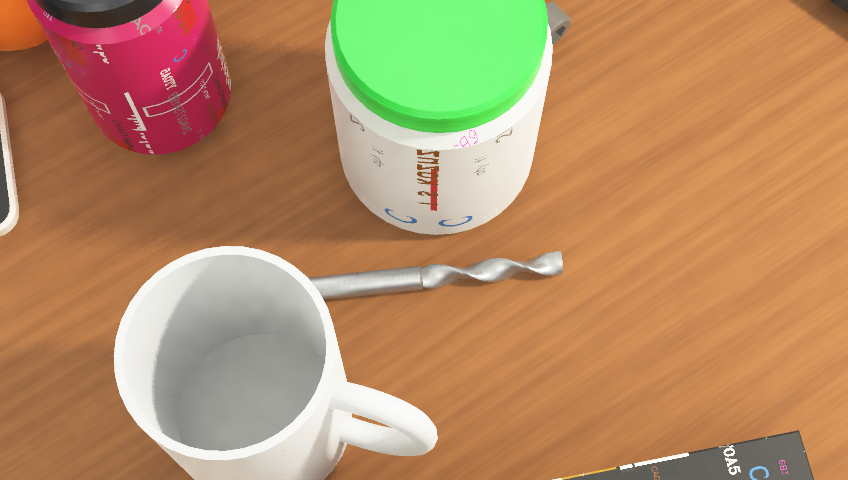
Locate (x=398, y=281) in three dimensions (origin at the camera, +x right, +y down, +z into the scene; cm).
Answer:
(-1.1, 1.7, 51.2)

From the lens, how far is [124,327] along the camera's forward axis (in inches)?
16.16

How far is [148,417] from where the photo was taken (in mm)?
422

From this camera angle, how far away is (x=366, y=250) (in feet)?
1.728

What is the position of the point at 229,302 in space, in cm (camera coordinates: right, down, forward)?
(-7.3, 2.4, 46.7)

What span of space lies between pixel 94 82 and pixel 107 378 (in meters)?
0.121

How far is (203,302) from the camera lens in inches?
17.97

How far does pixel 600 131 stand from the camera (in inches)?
21.50

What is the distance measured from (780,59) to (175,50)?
0.887ft

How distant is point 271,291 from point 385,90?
0.086 m

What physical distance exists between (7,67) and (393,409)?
264mm

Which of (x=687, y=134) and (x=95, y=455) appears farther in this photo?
(x=687, y=134)

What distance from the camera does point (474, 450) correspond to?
0.497 m

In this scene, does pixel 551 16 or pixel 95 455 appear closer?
pixel 95 455

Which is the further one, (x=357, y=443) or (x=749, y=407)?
(x=749, y=407)

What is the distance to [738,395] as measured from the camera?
505mm

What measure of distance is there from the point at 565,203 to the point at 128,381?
21.2 cm

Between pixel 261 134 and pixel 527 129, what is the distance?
137 mm

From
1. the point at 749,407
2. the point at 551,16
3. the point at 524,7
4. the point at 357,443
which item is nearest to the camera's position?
the point at 524,7

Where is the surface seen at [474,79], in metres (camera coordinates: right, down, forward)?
(0.018, -0.056, 0.430)

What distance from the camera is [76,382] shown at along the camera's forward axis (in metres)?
0.507

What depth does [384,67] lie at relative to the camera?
1.417ft

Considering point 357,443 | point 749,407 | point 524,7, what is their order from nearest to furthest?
point 524,7 → point 357,443 → point 749,407
